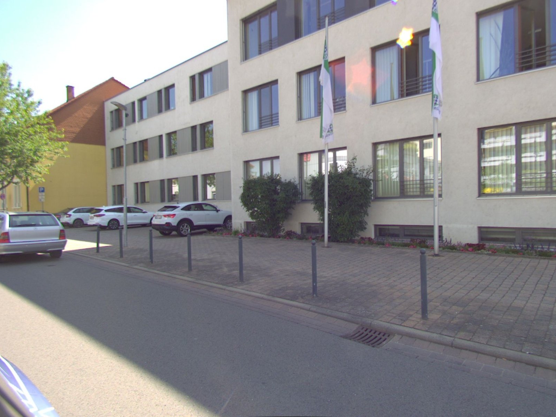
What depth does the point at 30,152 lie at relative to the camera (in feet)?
87.4

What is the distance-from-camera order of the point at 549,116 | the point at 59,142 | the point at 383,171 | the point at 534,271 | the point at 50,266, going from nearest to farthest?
the point at 534,271
the point at 549,116
the point at 50,266
the point at 383,171
the point at 59,142

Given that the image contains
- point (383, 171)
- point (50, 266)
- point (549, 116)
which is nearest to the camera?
point (549, 116)

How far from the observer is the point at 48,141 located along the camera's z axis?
24814 mm

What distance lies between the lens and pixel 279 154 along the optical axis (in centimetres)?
1488

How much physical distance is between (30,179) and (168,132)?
12761 millimetres

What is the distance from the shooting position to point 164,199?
2693cm

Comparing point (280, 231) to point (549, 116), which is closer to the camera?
point (549, 116)

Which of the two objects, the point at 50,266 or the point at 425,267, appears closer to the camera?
the point at 425,267

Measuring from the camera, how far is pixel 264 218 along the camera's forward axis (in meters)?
13.3

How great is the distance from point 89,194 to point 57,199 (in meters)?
2.53

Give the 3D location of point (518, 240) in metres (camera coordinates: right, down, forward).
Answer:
(6.60, 0.87, 9.21)

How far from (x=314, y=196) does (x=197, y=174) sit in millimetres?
13308

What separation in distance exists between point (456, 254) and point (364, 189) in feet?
10.9

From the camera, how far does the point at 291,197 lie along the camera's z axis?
42.4 ft

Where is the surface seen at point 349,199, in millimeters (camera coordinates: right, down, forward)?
(2355, -282, 11296)

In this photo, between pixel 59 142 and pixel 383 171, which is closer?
pixel 383 171

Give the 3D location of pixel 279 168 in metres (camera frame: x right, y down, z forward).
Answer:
(0.08, -1.75, 15.57)

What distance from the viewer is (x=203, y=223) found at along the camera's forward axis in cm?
1693

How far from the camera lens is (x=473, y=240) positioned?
987 centimetres

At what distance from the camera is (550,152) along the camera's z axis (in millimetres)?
8756

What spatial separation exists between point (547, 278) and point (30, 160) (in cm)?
2981

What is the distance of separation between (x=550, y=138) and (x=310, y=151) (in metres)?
7.66
